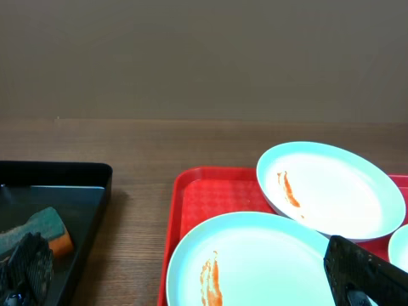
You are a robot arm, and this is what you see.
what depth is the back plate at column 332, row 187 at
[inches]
16.0 in or so.
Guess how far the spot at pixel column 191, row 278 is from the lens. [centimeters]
Depth: 27.2 cm.
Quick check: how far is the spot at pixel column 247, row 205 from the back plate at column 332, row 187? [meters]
0.135 m
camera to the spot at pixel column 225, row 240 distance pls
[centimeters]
31.2 cm from the camera.
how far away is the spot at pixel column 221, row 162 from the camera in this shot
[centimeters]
Maybe 46.5 cm.
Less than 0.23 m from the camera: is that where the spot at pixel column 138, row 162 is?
no
